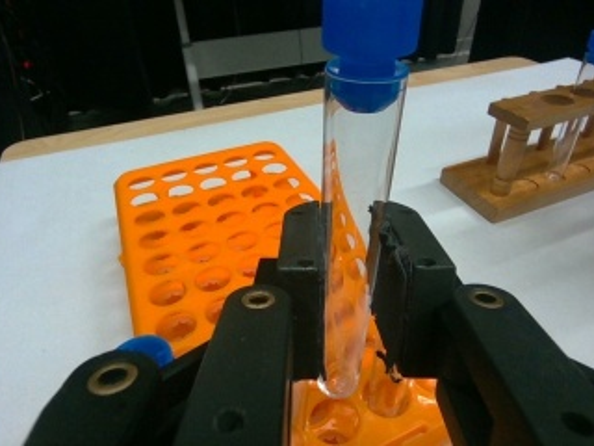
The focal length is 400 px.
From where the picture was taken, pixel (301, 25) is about 2065mm away.
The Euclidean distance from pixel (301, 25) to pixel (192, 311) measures 2153mm.
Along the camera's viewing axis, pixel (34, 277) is 282mm out.
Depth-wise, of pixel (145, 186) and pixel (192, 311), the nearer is pixel (192, 311).
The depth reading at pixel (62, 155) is 419mm.
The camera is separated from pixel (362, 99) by 58mm.
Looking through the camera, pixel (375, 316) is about 89mm away.
